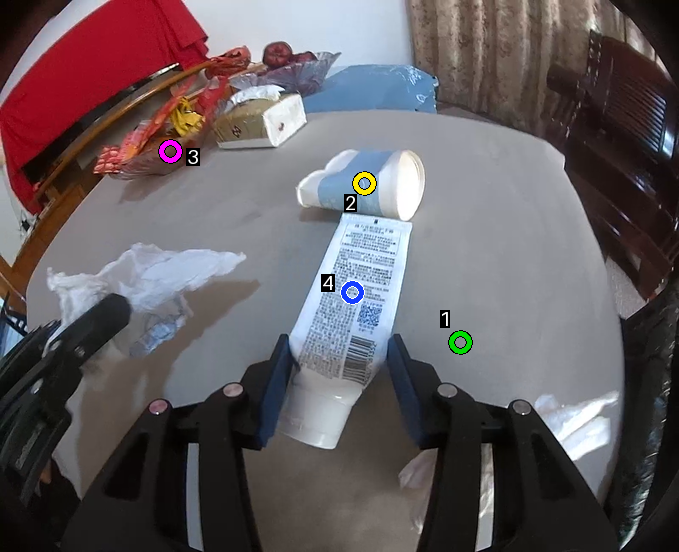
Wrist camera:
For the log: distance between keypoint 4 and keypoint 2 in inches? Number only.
3.0
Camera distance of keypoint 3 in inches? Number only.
11.7
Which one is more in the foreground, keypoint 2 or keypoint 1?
keypoint 1
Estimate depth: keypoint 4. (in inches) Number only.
5.1
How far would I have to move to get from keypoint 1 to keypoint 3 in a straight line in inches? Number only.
16.9
